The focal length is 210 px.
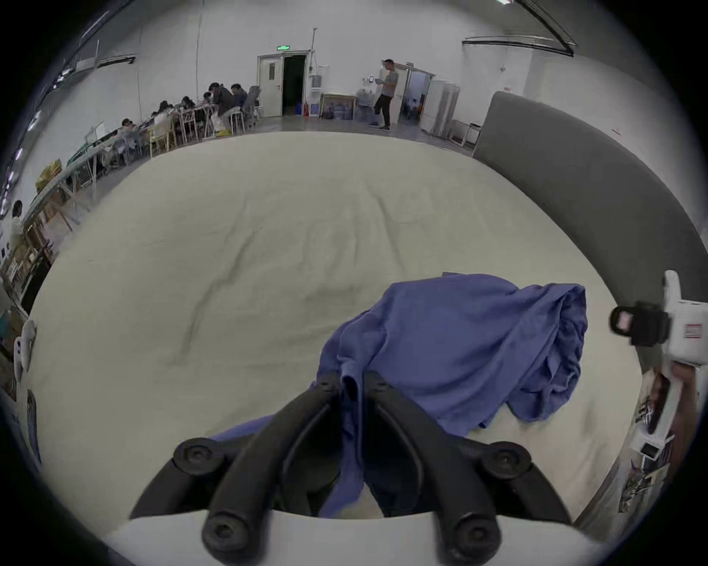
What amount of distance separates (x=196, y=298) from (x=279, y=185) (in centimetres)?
30.4

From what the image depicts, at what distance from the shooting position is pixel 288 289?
9.20 inches

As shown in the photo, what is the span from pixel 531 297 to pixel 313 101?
6.93 m

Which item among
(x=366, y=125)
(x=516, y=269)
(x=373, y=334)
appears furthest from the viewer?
(x=366, y=125)

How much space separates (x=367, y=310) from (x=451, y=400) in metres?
0.13

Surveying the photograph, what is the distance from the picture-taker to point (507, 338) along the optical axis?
0.481 feet

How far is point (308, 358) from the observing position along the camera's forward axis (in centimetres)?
18.6

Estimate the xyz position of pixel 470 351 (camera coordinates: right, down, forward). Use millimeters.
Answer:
(93, 54, 146)

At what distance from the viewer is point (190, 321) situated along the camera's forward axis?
0.19 metres

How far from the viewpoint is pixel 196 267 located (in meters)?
0.23

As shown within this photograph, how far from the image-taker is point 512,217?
0.49 metres

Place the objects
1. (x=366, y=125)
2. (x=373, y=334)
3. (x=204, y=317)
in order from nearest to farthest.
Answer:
(x=373, y=334) < (x=204, y=317) < (x=366, y=125)

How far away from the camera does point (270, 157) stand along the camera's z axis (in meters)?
0.53

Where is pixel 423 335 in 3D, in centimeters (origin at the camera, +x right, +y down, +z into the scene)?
(5.5, 4.1, 15.6)

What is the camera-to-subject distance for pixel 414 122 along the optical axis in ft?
19.03

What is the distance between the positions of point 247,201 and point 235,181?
129mm

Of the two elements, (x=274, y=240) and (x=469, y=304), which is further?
(x=274, y=240)

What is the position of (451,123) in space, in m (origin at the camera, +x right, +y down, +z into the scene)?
(2.963, -4.924, 4.717)

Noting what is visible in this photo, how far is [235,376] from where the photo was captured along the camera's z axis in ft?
0.53

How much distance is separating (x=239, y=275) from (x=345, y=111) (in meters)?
6.51

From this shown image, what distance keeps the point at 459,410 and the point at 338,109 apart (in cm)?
666.9

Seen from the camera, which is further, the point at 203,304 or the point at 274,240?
the point at 274,240

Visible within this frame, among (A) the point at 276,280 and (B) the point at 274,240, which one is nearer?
(A) the point at 276,280
